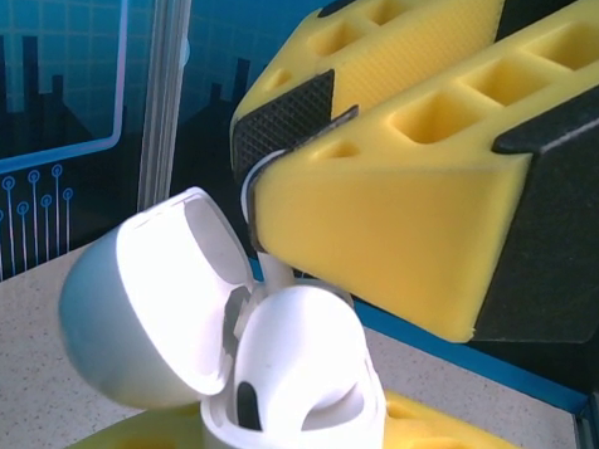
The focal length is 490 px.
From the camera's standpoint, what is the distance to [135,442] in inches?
2.57

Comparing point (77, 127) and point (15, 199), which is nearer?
point (15, 199)

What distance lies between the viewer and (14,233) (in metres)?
0.616

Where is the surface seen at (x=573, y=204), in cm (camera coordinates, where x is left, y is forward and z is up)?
(-3.7, 6.6, 0.3)

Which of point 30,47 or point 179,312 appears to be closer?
point 179,312

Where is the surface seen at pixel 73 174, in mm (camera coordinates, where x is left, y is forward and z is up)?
(315, 676, 70)

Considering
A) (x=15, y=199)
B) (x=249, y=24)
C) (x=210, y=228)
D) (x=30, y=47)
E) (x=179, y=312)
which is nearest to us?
(x=179, y=312)

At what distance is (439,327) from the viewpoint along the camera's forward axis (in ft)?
0.255

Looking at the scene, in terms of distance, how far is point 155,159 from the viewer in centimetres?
80.2

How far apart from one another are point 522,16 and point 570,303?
58 millimetres

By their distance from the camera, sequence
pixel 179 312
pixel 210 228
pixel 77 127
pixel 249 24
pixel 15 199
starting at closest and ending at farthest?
pixel 179 312, pixel 210 228, pixel 15 199, pixel 77 127, pixel 249 24

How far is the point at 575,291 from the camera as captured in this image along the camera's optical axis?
3.11 inches

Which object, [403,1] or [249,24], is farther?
[249,24]

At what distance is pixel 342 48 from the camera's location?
0.102m

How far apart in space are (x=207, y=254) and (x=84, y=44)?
65.7 cm

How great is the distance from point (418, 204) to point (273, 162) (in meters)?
0.023

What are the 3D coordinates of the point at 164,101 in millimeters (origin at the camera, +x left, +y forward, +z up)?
(212, 765, 193)

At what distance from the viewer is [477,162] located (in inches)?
2.41

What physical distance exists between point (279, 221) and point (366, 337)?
2.029 feet

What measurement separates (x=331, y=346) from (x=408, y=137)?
37 mm

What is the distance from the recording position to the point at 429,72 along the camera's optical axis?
9.8 centimetres

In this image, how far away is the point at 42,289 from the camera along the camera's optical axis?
24.05 inches

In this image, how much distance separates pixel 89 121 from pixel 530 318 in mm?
698
